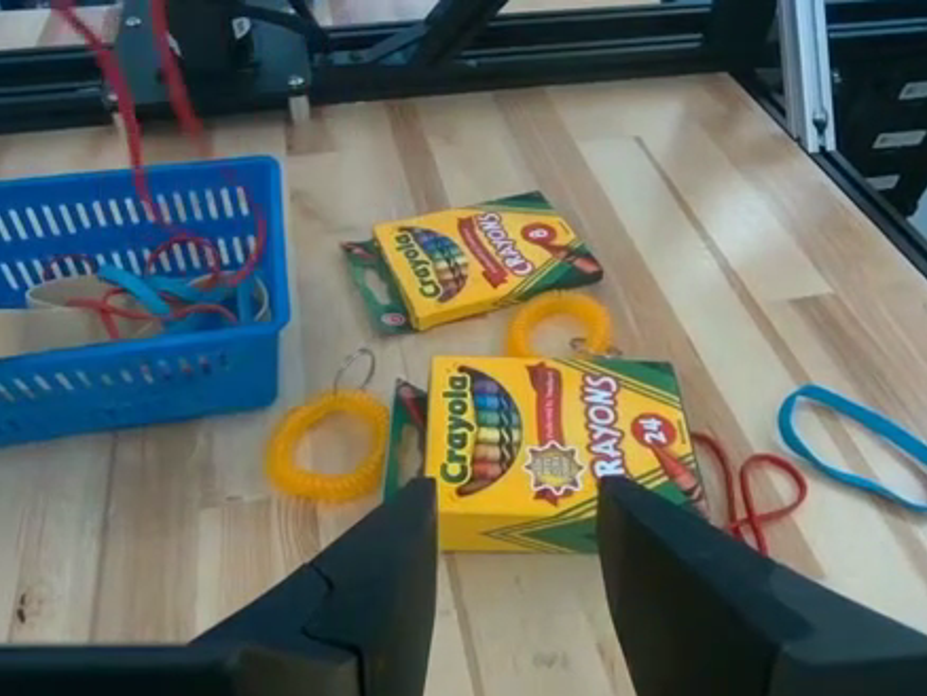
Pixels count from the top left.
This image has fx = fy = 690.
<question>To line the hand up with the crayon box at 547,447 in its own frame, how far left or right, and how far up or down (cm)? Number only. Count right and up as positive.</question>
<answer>(2.0, -4.9)</answer>
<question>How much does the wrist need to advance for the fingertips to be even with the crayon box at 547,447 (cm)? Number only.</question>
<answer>12.7</answer>
